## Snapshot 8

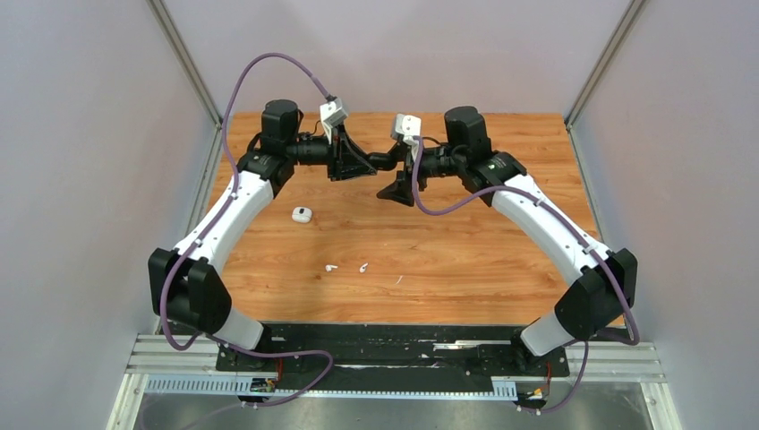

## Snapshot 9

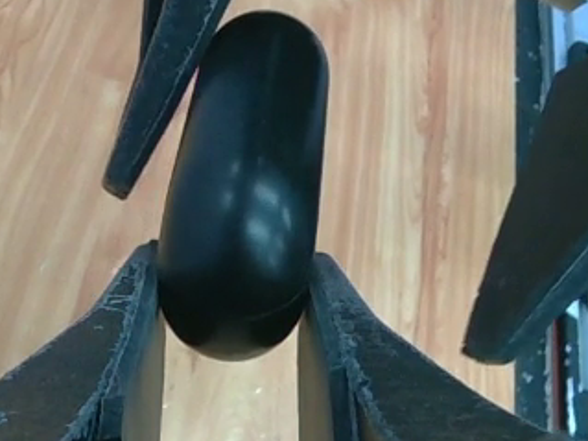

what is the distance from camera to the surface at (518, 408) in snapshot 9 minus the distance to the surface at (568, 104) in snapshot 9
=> 32.8 centimetres
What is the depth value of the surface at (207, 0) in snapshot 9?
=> 13.2 centimetres
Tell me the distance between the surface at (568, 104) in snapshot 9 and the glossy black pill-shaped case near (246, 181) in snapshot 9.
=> 10.0 centimetres
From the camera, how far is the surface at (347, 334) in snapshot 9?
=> 10.3 centimetres
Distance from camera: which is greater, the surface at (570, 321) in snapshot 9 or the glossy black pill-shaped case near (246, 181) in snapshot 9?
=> the surface at (570, 321) in snapshot 9
